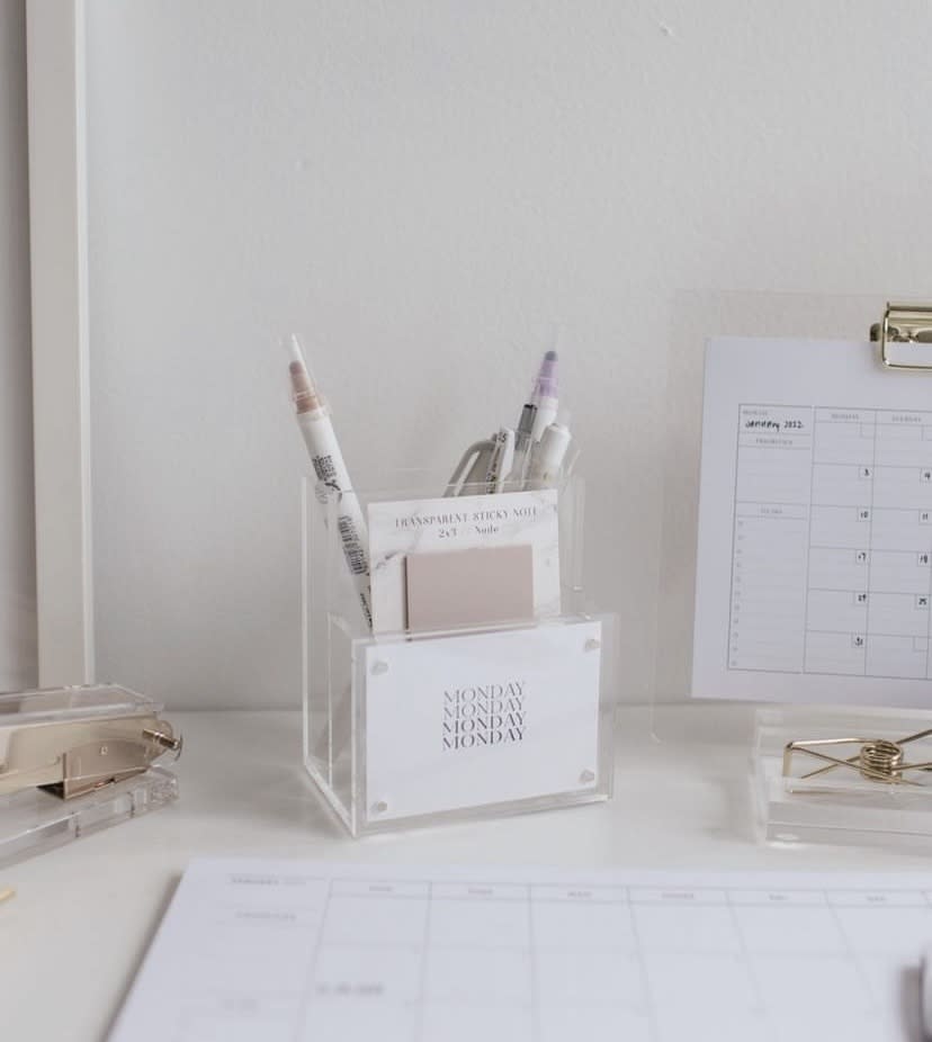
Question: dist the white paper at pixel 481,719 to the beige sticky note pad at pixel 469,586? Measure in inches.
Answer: 2.1 in

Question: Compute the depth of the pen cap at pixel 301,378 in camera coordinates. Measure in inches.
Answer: 30.1 in

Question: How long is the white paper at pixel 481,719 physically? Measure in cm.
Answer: 9.4 cm

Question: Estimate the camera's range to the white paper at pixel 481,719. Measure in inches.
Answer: 29.3 in

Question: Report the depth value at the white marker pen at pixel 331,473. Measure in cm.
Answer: 77.0 cm

